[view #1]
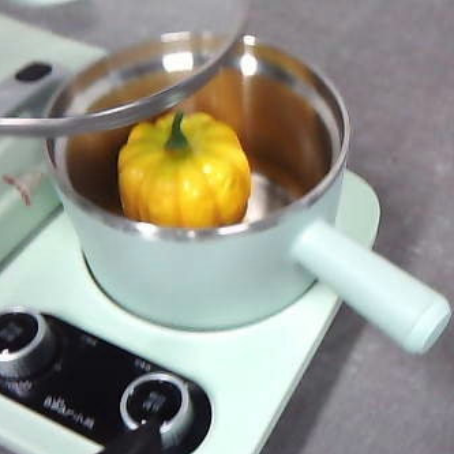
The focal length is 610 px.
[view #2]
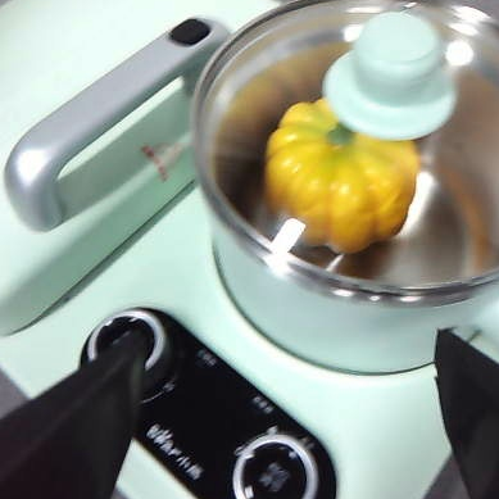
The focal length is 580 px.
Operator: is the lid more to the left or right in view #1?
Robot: left
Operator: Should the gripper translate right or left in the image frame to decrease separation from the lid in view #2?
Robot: right
